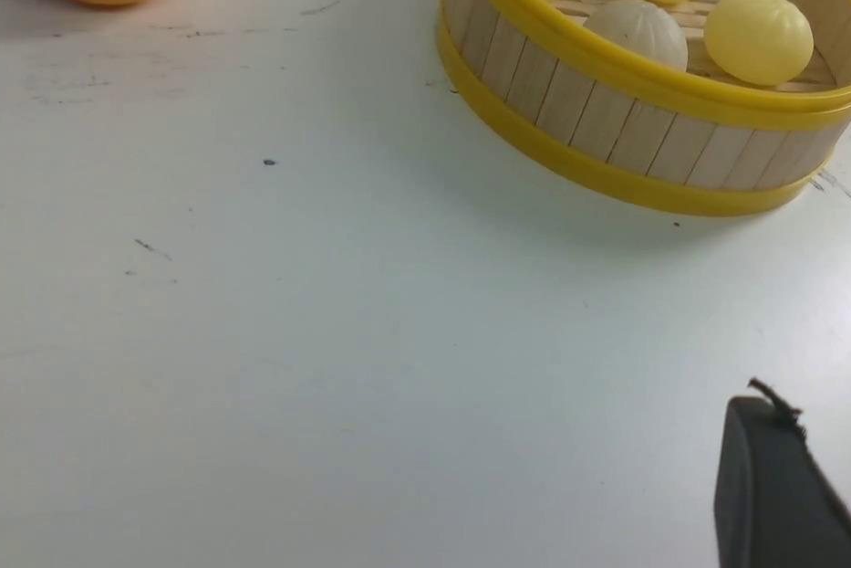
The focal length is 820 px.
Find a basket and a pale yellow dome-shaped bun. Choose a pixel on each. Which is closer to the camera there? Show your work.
Basket: at (693, 142), depth: about 35.4 cm
Pale yellow dome-shaped bun: at (758, 33), depth: about 40.7 cm
Comparison: 35.4 < 40.7
Closer to the camera: basket
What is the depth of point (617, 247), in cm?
35.4
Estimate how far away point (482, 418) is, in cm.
27.5
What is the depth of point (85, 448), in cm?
23.3
